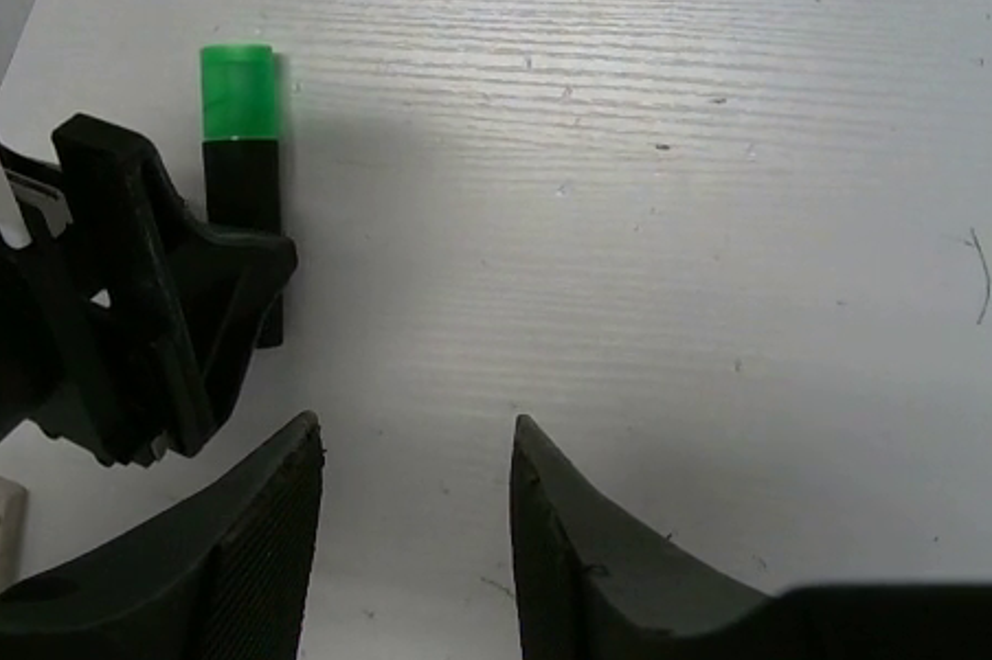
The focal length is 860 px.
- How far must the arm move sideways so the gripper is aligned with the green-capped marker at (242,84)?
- Left by 6.6 centimeters
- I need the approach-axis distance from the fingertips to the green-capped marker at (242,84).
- 16.9 centimeters
